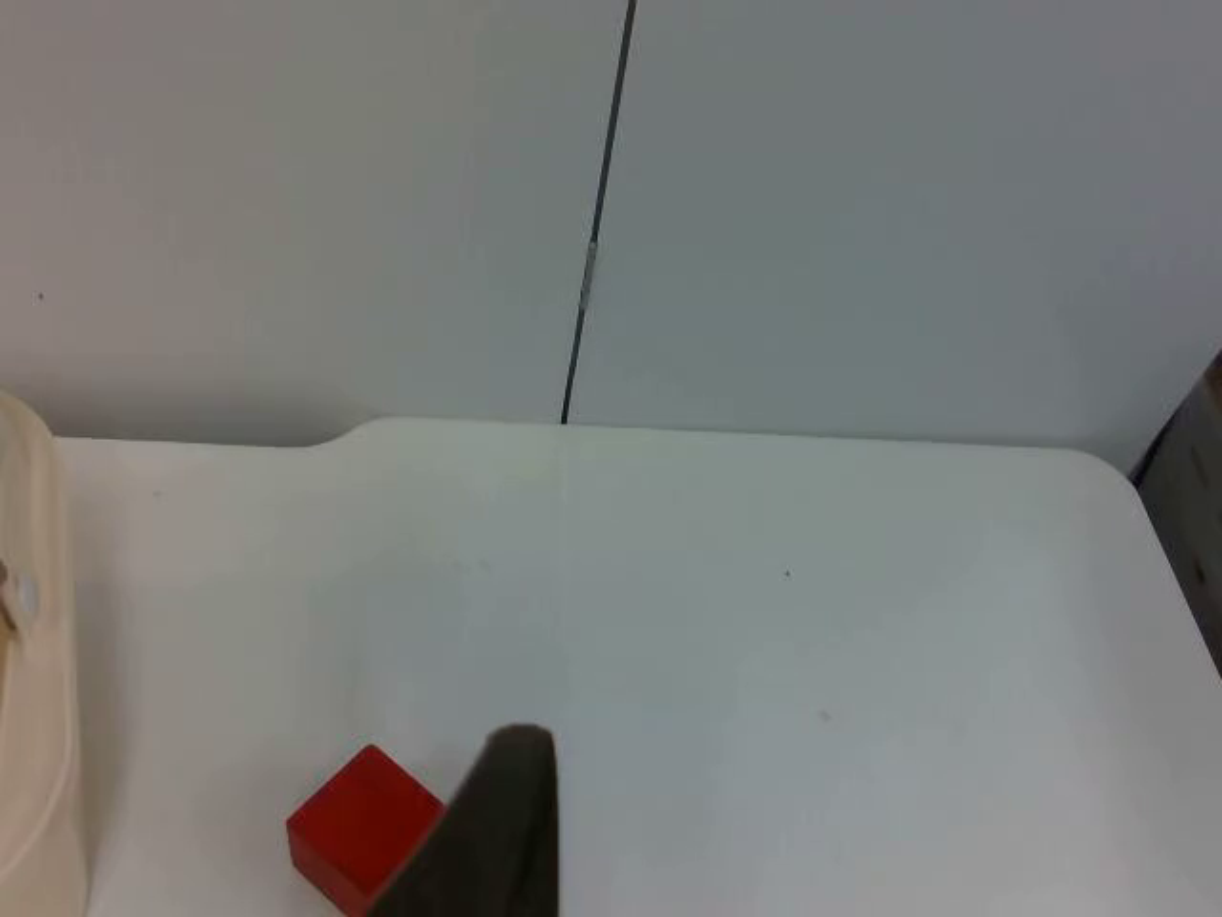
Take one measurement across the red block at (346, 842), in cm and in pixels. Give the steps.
True size ≈ 6.3 cm
Edges: (313, 883), (406, 772)
Apparent size = √((406 - 313)² + (883 - 772)²) = 145 px
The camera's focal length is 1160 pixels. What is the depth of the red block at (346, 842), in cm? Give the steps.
Distance = focal length · true size / apparent size = 1160 · 6.3 / 145 = 50.4 cm
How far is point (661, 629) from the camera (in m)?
0.641
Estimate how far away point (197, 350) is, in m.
0.665
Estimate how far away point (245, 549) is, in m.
0.638
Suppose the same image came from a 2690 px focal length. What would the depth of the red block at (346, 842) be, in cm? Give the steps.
Distance = focal length · true size / apparent size = 2690 · 6.3 / 145 = 116.9 cm
